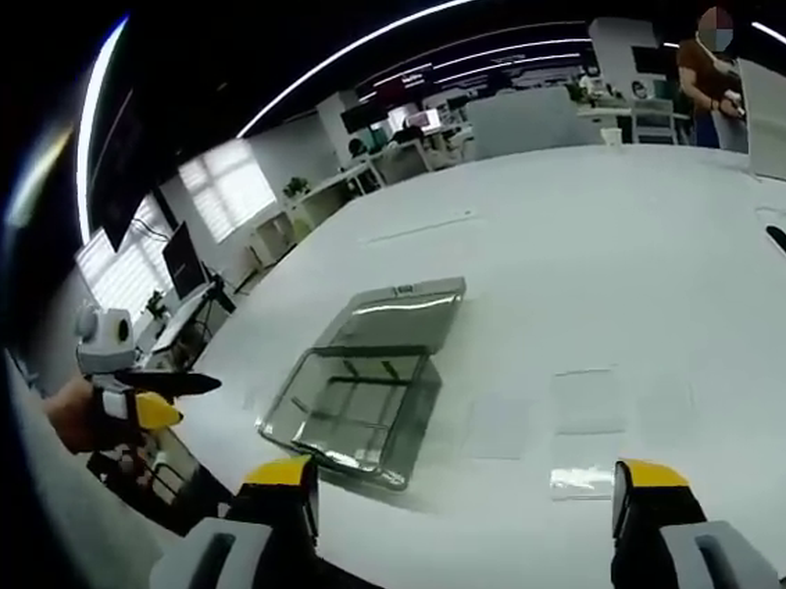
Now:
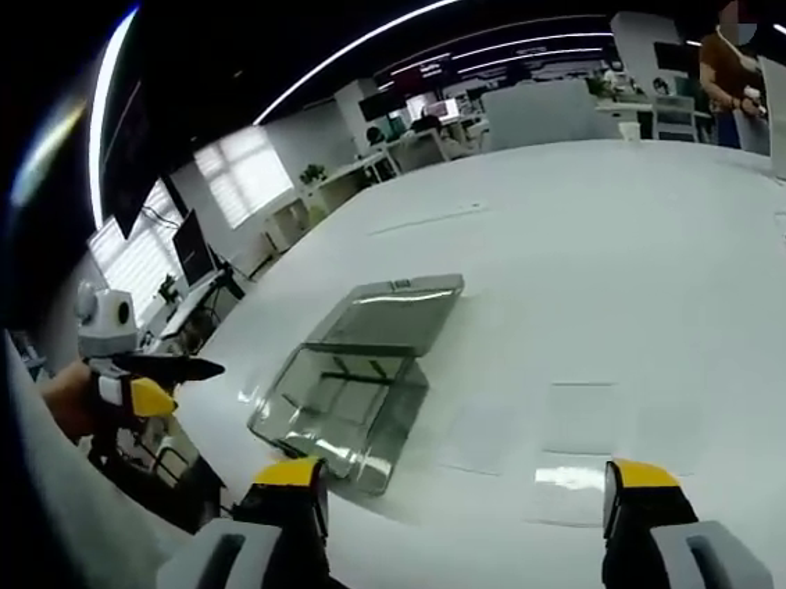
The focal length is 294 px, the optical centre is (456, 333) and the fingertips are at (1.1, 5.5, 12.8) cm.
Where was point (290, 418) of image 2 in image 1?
[301, 423]
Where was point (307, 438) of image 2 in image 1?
[320, 440]
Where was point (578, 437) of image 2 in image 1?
[587, 420]
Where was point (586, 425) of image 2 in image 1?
[594, 409]
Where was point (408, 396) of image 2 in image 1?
[425, 393]
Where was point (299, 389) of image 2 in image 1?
[308, 394]
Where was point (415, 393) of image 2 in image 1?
[431, 391]
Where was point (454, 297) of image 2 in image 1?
[457, 301]
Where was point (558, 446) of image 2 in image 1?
[571, 428]
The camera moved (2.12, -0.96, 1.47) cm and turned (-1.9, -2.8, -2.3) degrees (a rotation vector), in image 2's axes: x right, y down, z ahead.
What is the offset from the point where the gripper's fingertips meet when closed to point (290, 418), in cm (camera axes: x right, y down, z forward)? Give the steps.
In image 1: (301, 423)
Lens distortion: too large to triangulate
Estimated depth ≈ 28.1 cm
Right of the camera ≈ -18.6 cm
Down from the camera ≈ 9.6 cm
Offset = (right, down, depth) − fingertips = (-18.6, 9.6, 28.1) − (1.1, 5.5, 12.8) = (-19.7, 4.1, 15.3) cm
If I closed now, would that point be between the fingertips? no
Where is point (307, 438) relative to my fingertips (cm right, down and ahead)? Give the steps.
In image 1: (320, 440)
Lens distortion: too large to triangulate
Estimated depth ≈ 25.7 cm
Right of the camera ≈ -15.2 cm
Down from the camera ≈ 10.7 cm
Offset = (right, down, depth) − fingertips = (-15.2, 10.7, 25.7) − (1.1, 5.5, 12.8) = (-16.3, 5.2, 12.9) cm
If I closed now, would that point be between the fingertips? no
